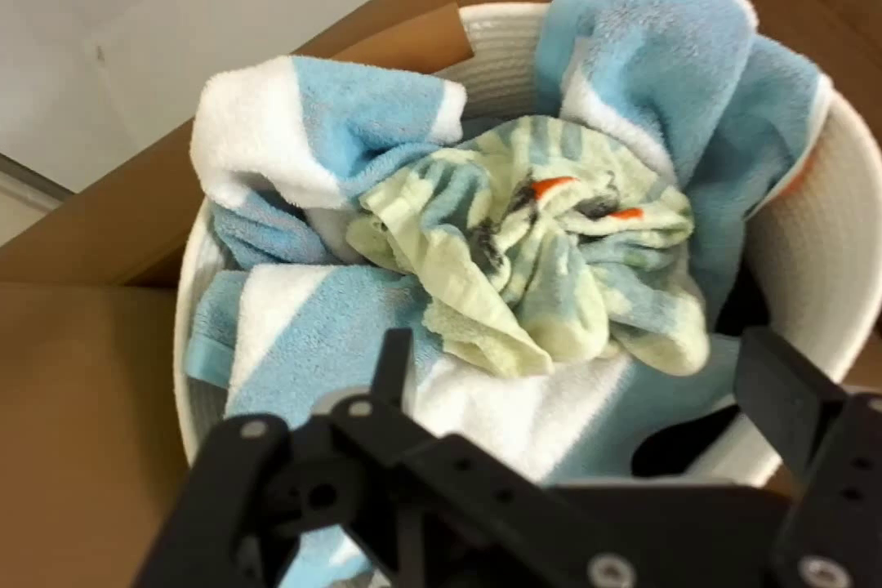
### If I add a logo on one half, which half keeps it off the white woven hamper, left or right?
left

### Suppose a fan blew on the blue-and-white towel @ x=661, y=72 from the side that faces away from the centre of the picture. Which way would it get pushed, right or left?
left

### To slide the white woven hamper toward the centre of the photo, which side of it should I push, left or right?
right

